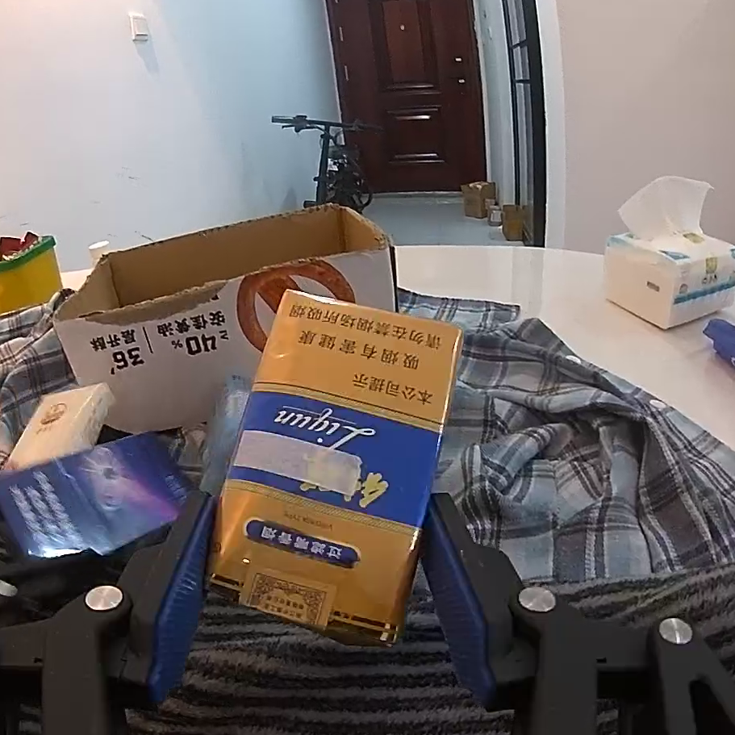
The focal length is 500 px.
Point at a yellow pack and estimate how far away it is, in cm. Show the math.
Location: (326, 490)
Endpoints: (236, 448), (430, 489)
Size in pixels = √((430 − 236)² + (489 − 448)²) = 198 px
Physical size ≈ 4.6 cm
Depth = focal length × physical size / size in pixels = 500 × 4.6 / 198 = 11.6 cm
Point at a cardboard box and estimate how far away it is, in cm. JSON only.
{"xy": [164, 319], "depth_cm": 28.2}
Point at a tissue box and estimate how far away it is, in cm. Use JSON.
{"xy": [676, 279], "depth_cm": 33.2}
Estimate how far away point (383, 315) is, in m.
0.131
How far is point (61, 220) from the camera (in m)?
1.022
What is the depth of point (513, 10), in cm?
206.7
